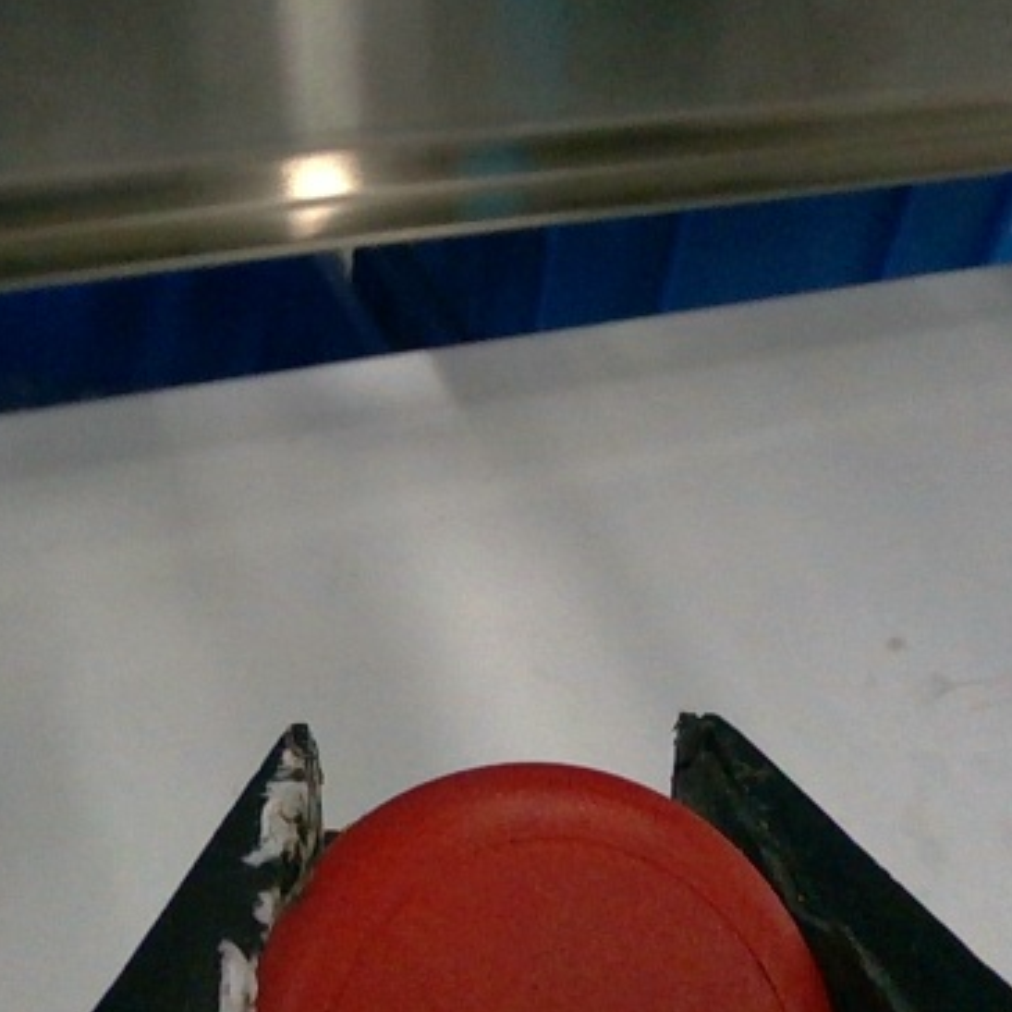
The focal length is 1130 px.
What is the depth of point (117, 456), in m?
0.382
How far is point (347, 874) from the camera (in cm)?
7.2
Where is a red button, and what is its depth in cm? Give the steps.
Pixel: (530, 955)
Endpoints: (264, 956), (808, 956)
Size in the image = 808 - 264 = 544 px
Physical size: about 3.5 cm
Distance from the camera = focal length * physical size / size in the image = 1130 * 3.5 / 544 = 7.3 cm
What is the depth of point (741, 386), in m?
0.437
